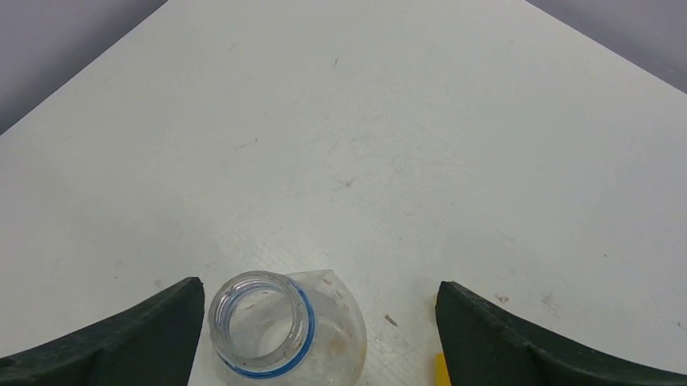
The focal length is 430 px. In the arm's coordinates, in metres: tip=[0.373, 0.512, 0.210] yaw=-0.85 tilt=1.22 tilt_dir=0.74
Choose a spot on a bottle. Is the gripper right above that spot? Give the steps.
Bottle: pixel (286, 318)
Where the gripper would land: (330, 345)
Gap right in the image ≈ -0.008 m
Gap up in the image ≈ -0.014 m, after correcting for the viewing angle (in raw pixels, the point is above the landing spot)
Image right, in the arm's axes = (cos(yaw), sin(yaw)) = (cos(-0.85), sin(-0.85)) = (0.660, -0.751)
Image up, in the arm's axes = (-sin(yaw), cos(yaw)) = (0.751, 0.660)
Move = gap right · image right + gap up · image up = -0.008 · (0.660, -0.751) + (-0.014) · (0.751, 0.660) = (-0.016, -0.003) m
New position = tip + move = (0.373, 0.512) + (-0.016, -0.003) = (0.357, 0.509) m
Length of the move = √((-0.016)² + (-0.003)²) = 0.016 m
Lined up (within 0.02 m)? 0.016 < 0.02, so yes
